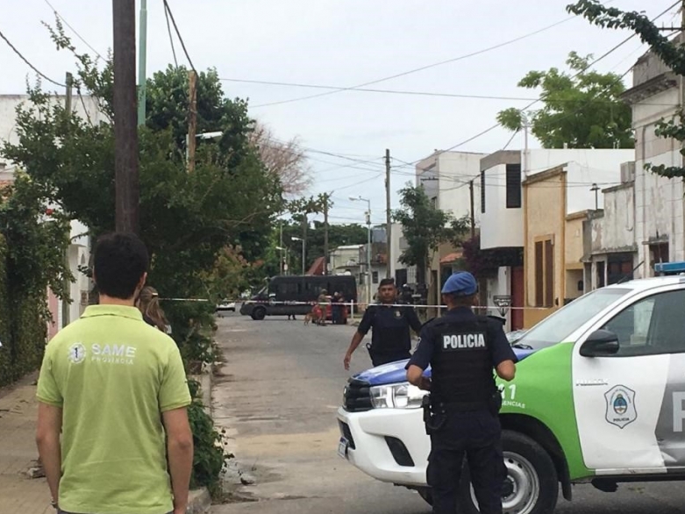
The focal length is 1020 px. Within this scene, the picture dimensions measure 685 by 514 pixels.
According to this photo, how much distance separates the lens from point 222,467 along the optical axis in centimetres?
930

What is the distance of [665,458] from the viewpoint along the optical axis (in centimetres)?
727

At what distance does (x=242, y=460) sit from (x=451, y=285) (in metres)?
5.65

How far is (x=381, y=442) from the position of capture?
7.44m

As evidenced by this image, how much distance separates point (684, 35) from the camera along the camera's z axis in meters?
19.9

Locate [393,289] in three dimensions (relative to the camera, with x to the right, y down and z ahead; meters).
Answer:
(0.55, 0.35, 10.98)

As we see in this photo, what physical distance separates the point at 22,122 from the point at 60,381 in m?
6.79

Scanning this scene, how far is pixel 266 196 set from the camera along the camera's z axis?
10.5 m

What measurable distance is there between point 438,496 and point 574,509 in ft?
9.19

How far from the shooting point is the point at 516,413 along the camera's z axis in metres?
7.26

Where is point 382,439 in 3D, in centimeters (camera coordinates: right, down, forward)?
(29, 133, 744)

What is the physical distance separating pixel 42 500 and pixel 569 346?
4.50 meters

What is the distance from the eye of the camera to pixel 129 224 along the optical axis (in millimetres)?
9067

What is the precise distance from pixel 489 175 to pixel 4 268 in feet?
82.6

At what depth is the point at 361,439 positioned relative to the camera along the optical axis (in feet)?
24.7

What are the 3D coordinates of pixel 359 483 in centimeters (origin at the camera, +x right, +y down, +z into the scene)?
(16, 216, 969)

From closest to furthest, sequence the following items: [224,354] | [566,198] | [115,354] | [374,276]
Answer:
1. [115,354]
2. [224,354]
3. [566,198]
4. [374,276]

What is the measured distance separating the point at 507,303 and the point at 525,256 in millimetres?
2275

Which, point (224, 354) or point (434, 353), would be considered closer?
point (434, 353)

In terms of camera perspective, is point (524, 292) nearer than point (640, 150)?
No

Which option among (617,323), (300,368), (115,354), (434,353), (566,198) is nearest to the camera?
(115,354)

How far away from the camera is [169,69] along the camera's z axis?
3226 centimetres

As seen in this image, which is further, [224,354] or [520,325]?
[520,325]
